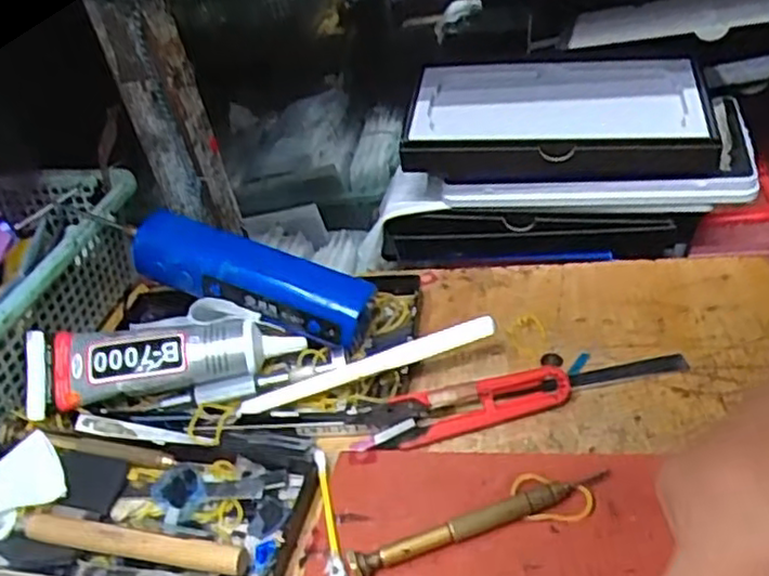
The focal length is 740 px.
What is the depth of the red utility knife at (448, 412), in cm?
33.6
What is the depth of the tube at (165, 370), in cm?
37.3
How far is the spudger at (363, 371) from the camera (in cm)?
35.6
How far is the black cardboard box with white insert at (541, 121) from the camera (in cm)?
44.6
